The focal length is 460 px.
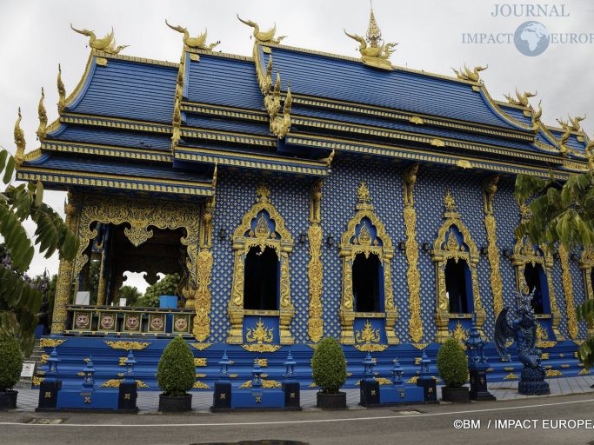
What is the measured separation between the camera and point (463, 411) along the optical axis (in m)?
9.41

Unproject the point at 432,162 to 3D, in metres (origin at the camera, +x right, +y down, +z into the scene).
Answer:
(4.21, -1.85, 14.25)

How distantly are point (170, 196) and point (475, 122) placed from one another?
1124 centimetres

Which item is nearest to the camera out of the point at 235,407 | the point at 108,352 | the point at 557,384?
the point at 235,407

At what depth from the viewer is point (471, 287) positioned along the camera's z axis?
14.7m

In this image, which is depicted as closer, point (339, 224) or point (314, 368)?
point (314, 368)

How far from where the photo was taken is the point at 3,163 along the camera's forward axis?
11.6ft

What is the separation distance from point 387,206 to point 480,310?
14.4 ft

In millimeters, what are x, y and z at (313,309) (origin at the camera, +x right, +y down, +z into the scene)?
(456, 2426, 12696)

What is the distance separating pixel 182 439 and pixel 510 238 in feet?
42.8

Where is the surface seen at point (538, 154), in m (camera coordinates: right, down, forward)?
(8.51, -2.41, 16.22)

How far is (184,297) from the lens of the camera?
1318 cm

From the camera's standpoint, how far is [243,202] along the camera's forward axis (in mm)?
13018

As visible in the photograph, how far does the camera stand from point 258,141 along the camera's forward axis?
13.5 m

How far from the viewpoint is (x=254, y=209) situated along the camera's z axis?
13.0 m

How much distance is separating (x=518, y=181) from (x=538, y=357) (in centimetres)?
849

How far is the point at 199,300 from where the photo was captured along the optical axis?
11.9 m

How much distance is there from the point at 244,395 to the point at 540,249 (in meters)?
11.7

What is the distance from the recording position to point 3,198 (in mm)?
3406

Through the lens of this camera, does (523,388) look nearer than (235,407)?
No

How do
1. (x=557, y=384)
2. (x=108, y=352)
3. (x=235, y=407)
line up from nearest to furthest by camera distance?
(x=235, y=407)
(x=108, y=352)
(x=557, y=384)

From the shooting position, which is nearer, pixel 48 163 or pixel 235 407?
pixel 235 407

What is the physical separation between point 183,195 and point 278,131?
11.6 ft
